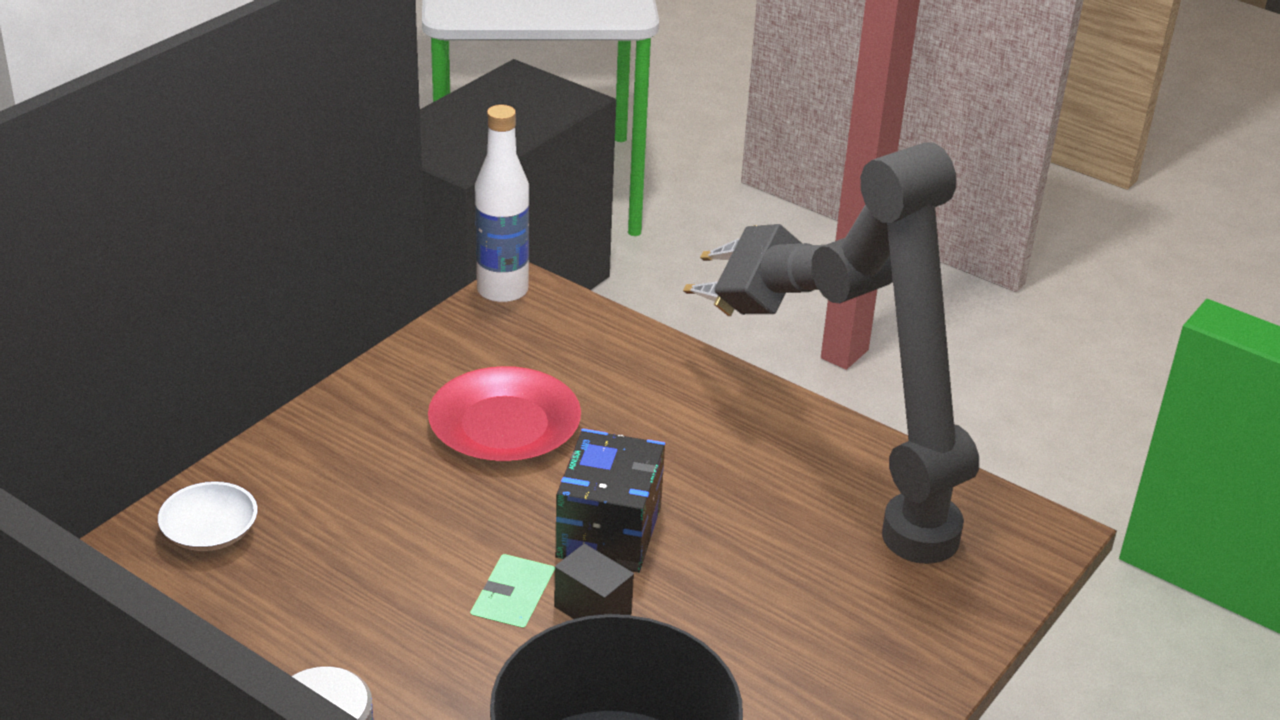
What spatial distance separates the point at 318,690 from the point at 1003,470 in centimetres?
172.7

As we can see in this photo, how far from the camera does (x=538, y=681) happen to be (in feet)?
4.83

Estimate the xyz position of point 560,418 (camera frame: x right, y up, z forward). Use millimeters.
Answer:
(-83, -61, 1845)

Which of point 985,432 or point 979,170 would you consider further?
point 979,170

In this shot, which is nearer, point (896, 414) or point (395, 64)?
point (395, 64)

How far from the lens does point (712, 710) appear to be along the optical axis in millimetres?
1464

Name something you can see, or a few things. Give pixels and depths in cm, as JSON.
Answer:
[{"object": "box", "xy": [610, 497], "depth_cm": 163.8}, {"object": "card", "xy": [513, 591], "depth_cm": 164.8}]

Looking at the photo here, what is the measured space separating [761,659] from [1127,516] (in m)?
1.47

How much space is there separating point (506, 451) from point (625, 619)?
375 millimetres

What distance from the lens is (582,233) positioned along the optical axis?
10.644ft

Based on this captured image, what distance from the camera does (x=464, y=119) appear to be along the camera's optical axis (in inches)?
120.89

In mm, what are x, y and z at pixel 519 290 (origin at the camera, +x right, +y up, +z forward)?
(-139, 80, 2034)

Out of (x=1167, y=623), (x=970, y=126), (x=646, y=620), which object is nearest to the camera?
(x=646, y=620)

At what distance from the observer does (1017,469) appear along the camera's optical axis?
2975 millimetres

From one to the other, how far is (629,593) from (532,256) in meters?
1.59

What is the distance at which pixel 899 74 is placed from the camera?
2.86m

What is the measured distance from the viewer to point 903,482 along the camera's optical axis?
1669 millimetres

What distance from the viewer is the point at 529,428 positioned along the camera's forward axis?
72.44 inches
